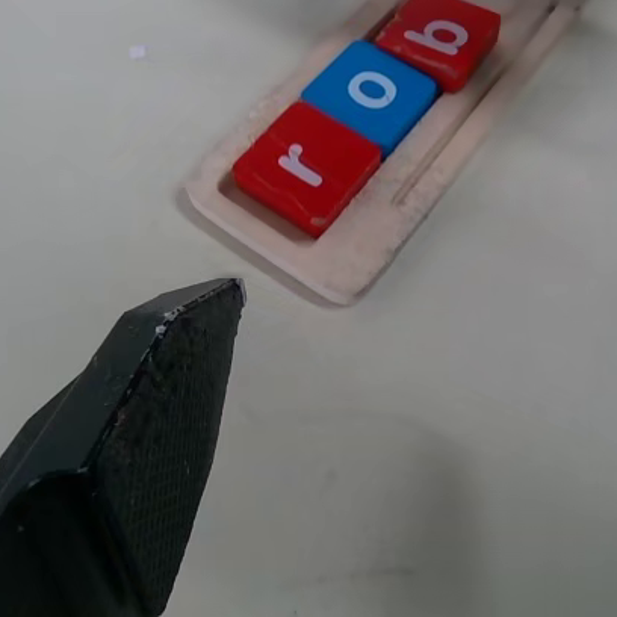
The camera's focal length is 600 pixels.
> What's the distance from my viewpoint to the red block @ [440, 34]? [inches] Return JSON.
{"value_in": 7.6}
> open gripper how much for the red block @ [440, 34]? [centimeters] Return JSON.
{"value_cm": 3.2}
